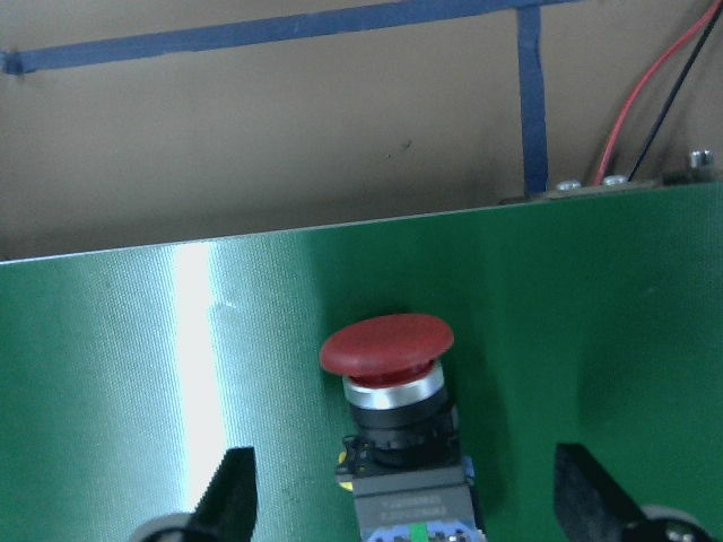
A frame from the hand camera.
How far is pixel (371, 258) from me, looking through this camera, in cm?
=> 17.1 cm
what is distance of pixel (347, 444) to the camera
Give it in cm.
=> 17.5 cm
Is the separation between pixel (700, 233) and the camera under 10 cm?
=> No
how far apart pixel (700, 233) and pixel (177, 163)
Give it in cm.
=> 21.2 cm
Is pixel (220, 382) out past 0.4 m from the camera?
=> No
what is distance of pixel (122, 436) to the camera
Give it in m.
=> 0.189 m
